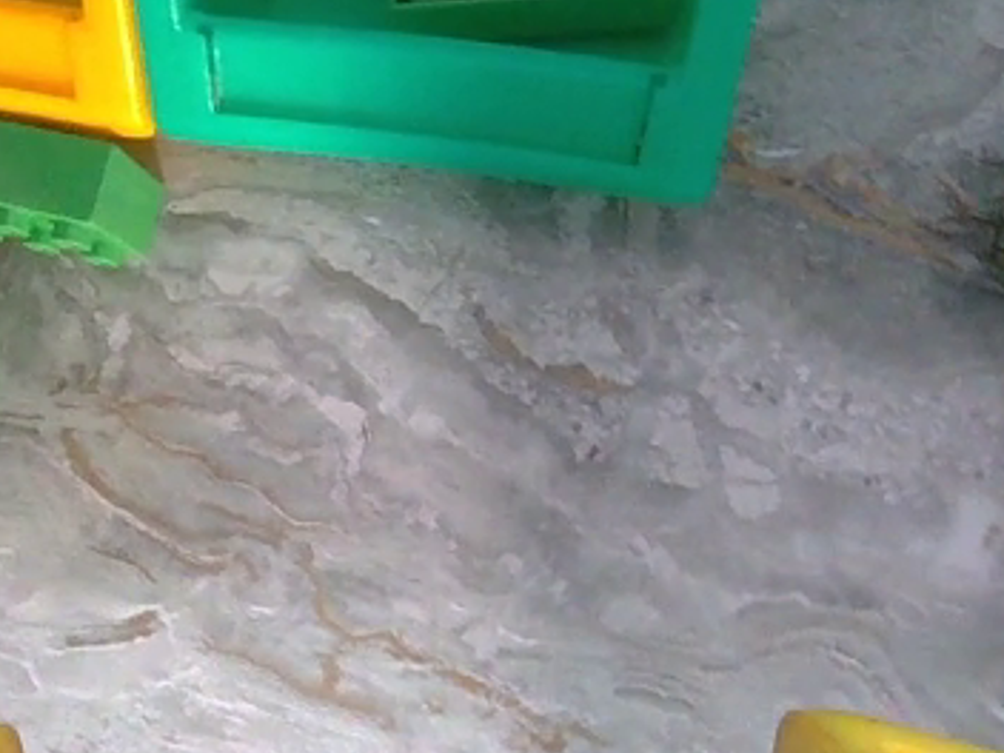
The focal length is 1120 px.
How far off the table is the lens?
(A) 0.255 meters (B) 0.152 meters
A
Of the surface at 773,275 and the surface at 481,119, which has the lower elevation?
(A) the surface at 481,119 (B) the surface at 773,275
B
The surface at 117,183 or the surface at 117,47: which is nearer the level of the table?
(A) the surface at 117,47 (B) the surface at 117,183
B
